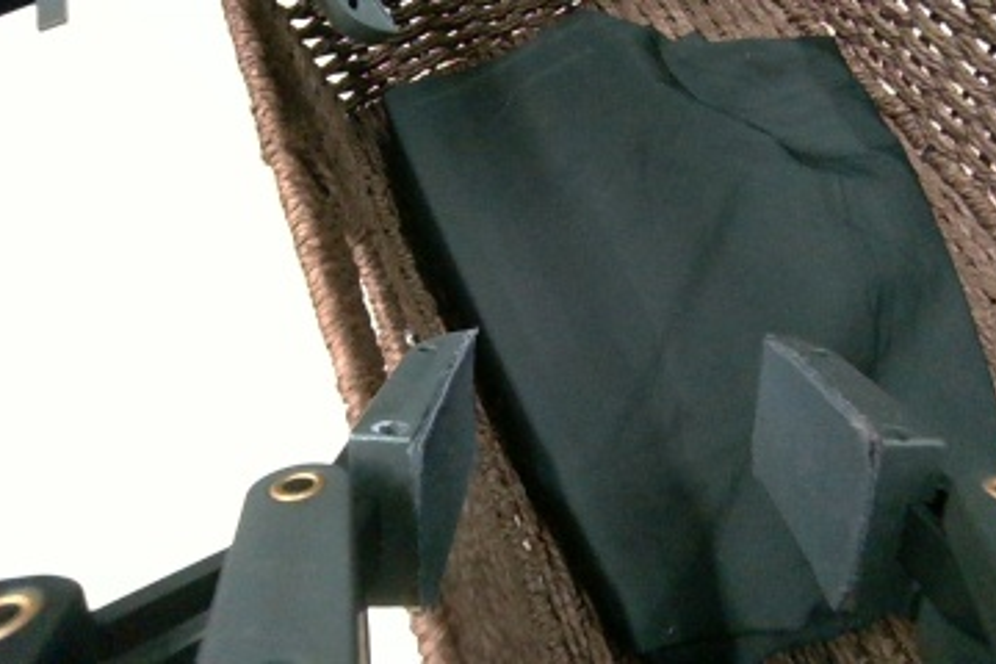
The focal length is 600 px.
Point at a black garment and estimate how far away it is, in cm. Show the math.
Pixel: (665, 197)
Edges: (504, 407), (934, 228)
Size in pixels = √((934 - 504)² + (407 - 228)²) = 466 px
True size ≈ 17.9 cm
Depth = focal length × true size / size in pixels = 600 × 17.9 / 466 = 23.0 cm
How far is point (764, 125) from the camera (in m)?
0.267
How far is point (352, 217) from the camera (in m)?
0.212
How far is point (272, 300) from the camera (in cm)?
30.3
